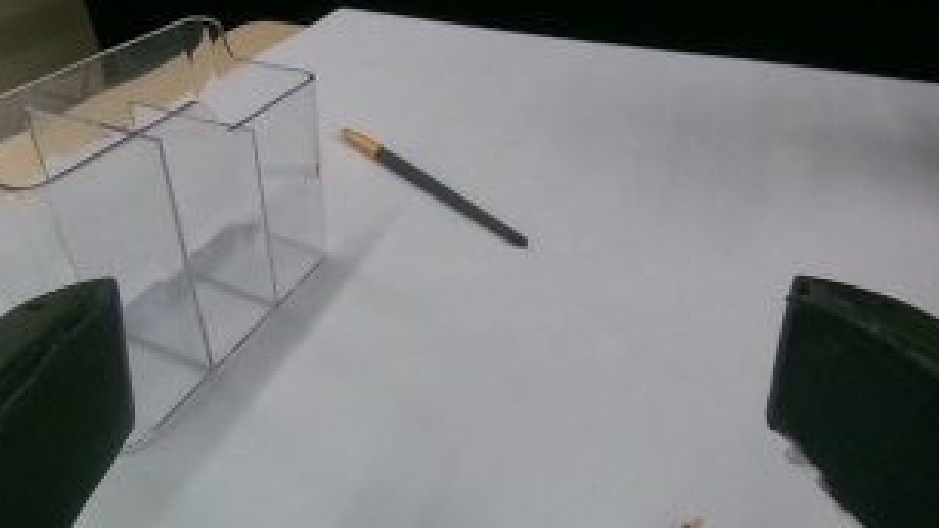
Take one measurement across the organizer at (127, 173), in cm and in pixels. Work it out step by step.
True span ≈ 11.3 cm
Edge pixels: (76, 65), (221, 356)
Apparent span = √((221 − 76)² + (356 − 65)²) = 325 px
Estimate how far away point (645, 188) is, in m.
0.345
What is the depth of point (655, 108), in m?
0.422
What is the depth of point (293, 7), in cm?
120.8
